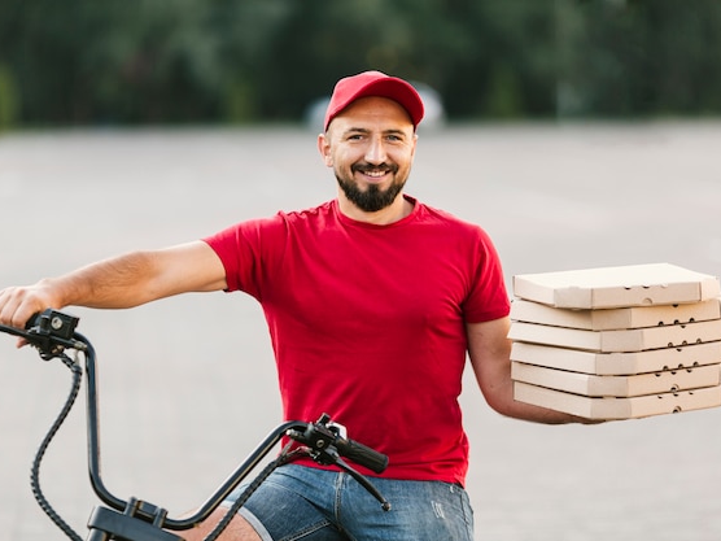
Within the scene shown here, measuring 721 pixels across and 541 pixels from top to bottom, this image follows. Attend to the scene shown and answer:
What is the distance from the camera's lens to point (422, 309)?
576 cm

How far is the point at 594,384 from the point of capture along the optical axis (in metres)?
5.36

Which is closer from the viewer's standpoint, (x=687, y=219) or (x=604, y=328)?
(x=604, y=328)

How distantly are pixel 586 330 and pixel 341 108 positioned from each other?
832 mm

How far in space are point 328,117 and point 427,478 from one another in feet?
2.92

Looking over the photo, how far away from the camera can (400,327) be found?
18.9ft

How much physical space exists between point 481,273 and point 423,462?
1.62ft

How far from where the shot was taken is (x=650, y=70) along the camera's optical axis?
79.9m

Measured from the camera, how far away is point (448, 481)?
229 inches

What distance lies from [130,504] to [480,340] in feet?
5.57

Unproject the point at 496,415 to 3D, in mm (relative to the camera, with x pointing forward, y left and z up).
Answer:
(13899, -757, -811)

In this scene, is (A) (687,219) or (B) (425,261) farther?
(A) (687,219)

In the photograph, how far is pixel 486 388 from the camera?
604 cm

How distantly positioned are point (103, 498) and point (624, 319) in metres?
1.45

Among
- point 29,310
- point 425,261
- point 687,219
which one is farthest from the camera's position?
point 687,219

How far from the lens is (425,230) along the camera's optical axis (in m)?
5.97

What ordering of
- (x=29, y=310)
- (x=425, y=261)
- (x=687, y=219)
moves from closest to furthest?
(x=29, y=310) → (x=425, y=261) → (x=687, y=219)

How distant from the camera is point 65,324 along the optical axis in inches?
186

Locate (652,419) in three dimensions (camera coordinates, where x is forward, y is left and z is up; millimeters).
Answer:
(13769, -1618, -825)

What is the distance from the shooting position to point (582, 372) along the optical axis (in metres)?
5.40

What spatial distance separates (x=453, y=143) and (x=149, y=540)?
6523 centimetres

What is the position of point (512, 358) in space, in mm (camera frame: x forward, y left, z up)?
(5799, -355, -206)
